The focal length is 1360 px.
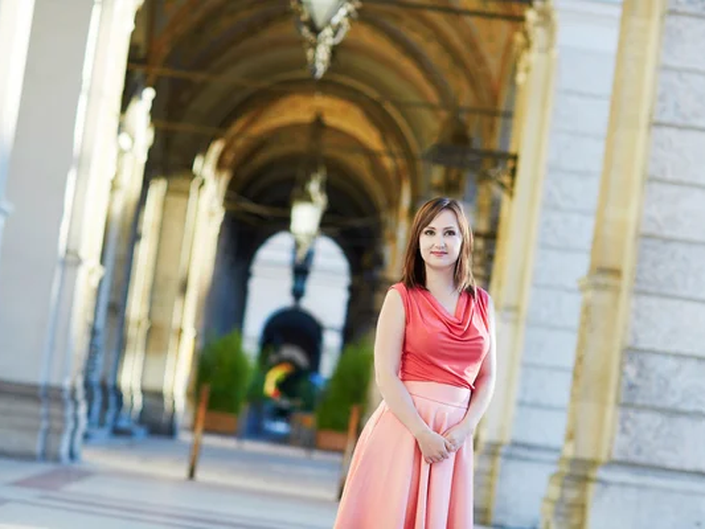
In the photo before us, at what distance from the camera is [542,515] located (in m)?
8.87

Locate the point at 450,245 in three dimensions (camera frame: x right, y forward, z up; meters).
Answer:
(0.31, 4.29, 0.06)

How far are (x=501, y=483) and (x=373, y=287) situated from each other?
20941 mm

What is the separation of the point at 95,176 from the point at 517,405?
4521mm

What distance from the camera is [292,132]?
36.4 metres

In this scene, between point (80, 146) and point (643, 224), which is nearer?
point (643, 224)

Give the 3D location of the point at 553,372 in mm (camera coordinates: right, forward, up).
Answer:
(1888, 12789, -1012)

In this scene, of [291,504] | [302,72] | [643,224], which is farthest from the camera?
[302,72]

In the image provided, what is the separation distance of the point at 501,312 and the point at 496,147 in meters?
6.49

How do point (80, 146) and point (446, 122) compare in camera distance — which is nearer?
point (80, 146)

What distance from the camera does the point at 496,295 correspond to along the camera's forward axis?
46.8 feet

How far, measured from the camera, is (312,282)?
57.6 meters

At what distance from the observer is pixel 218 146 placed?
2851 cm

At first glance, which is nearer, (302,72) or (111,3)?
(111,3)

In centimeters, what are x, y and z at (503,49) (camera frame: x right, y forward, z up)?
(220, 1983, 313)

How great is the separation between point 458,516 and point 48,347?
28.0 ft

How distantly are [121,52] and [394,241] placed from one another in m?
19.4

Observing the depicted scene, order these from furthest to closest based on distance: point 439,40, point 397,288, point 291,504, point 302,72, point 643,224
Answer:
point 302,72
point 439,40
point 291,504
point 643,224
point 397,288

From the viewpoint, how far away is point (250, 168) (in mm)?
38450

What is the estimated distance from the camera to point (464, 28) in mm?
21211

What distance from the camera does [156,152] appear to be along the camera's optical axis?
23.8m

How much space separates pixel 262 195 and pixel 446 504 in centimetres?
4009

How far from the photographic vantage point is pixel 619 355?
26.7ft
